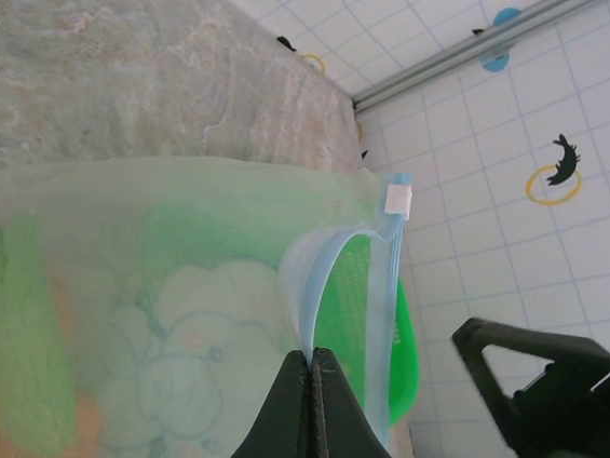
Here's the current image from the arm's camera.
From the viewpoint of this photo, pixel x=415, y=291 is 79.7 cm away.
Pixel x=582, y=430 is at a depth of 20.1 cm.
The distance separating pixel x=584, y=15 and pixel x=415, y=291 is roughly 54.8 cm.
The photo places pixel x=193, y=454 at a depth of 26.6 cm.
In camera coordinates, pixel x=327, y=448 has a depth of 5.8 cm.
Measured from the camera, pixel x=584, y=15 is 69.7 cm away.
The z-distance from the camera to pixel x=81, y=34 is 38.8 cm.
